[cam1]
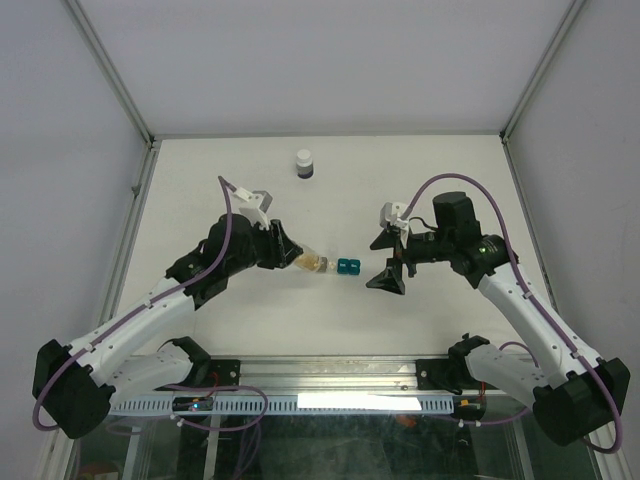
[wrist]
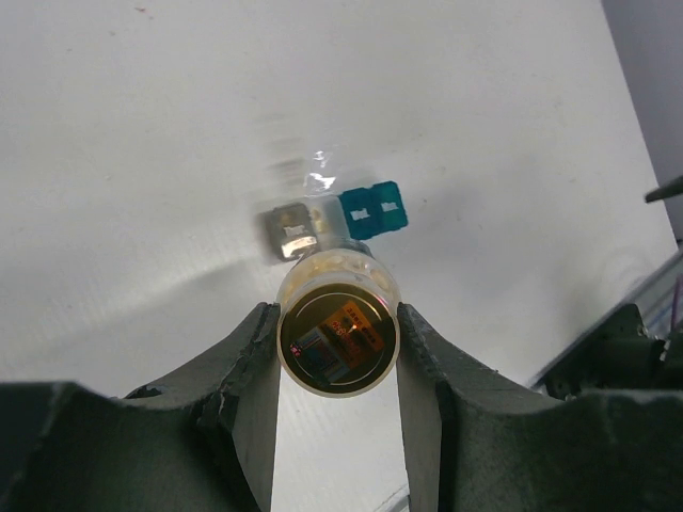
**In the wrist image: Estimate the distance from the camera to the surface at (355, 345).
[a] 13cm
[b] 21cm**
[a] 13cm

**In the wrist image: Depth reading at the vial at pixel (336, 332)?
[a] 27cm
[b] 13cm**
[b] 13cm

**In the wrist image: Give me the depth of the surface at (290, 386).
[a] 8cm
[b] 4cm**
[a] 8cm

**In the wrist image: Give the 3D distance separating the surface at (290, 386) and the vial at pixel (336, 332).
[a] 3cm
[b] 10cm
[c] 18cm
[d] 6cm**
[d] 6cm

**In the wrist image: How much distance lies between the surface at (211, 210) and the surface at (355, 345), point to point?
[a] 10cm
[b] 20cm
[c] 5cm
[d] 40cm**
[b] 20cm

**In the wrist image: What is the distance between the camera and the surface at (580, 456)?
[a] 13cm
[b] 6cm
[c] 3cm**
[c] 3cm

